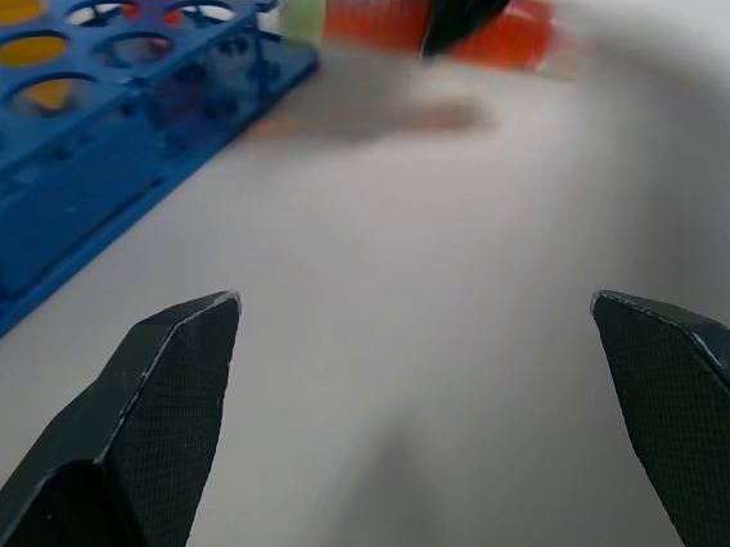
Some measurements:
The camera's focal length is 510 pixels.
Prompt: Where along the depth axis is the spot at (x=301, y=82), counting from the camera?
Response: Close to 24.9 centimetres.

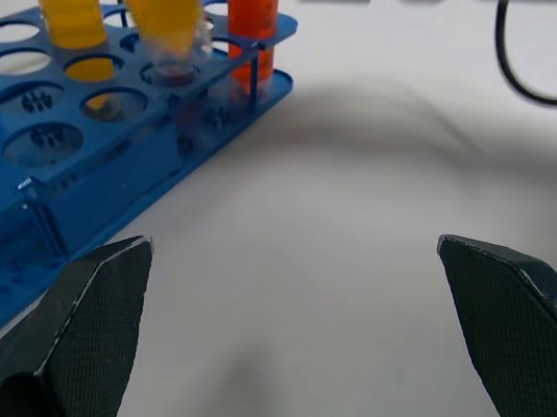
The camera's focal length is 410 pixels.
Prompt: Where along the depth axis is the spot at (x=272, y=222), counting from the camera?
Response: Close to 19.2 centimetres.

